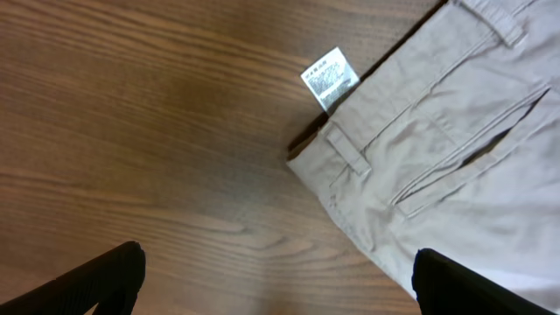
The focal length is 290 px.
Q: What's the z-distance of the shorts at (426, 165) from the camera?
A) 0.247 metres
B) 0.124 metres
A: A) 0.247 metres
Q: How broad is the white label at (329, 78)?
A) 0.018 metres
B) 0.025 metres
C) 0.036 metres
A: C) 0.036 metres
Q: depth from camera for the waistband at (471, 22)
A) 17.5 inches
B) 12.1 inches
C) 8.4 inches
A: C) 8.4 inches
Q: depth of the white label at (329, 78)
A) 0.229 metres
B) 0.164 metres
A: A) 0.229 metres
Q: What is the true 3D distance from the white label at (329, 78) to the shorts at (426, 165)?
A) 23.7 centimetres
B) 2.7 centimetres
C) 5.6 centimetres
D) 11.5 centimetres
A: D) 11.5 centimetres
